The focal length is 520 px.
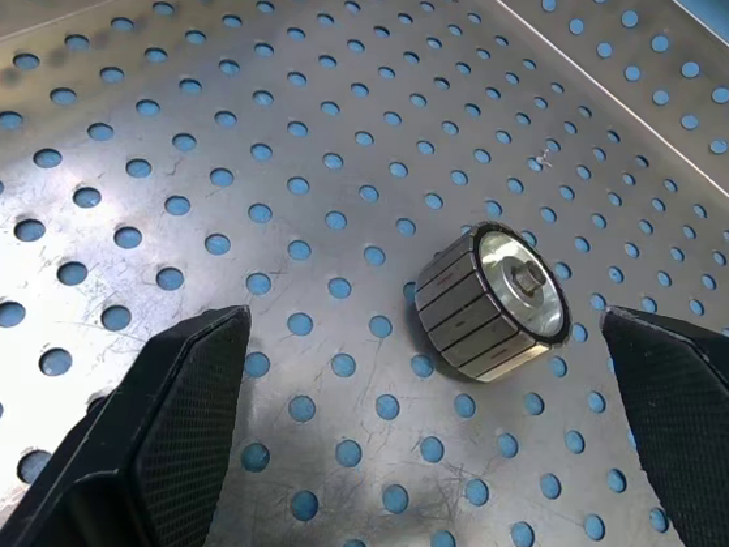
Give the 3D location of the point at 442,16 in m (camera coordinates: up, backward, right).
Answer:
(0.100, -0.198, 0.031)

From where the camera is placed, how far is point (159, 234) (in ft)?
0.408

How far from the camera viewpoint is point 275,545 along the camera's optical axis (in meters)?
0.103

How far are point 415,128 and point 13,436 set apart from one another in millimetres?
134

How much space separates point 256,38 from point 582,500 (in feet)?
0.535

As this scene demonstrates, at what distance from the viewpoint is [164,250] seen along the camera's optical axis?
123mm

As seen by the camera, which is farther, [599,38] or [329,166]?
[599,38]

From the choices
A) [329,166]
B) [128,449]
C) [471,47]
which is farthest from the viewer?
[471,47]

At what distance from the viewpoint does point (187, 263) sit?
123 mm

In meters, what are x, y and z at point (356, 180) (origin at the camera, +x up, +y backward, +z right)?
(0.027, -0.149, -0.002)

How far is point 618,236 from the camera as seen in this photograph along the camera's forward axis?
0.173m

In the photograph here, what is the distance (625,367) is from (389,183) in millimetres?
85

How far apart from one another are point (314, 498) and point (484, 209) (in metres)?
0.098

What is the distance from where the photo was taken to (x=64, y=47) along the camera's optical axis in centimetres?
14.0

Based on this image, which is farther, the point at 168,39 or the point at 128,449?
the point at 168,39

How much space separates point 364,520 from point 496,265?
0.064 metres

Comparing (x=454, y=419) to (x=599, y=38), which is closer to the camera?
(x=454, y=419)

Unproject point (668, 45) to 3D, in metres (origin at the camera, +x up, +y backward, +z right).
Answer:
(0.087, -0.192, 0.116)

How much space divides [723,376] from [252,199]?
0.359ft

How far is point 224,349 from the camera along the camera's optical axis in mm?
88

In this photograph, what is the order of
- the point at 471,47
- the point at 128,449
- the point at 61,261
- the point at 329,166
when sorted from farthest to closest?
the point at 471,47, the point at 329,166, the point at 61,261, the point at 128,449

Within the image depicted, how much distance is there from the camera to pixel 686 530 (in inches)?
2.81

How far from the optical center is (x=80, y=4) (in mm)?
145
